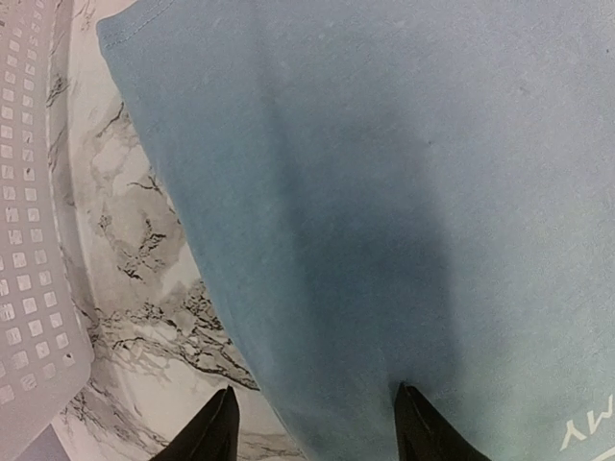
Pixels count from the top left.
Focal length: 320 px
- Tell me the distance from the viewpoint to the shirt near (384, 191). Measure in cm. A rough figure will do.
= 9
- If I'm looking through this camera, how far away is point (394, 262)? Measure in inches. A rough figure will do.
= 4
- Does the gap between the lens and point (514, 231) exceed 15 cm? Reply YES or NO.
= NO
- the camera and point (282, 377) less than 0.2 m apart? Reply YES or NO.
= YES
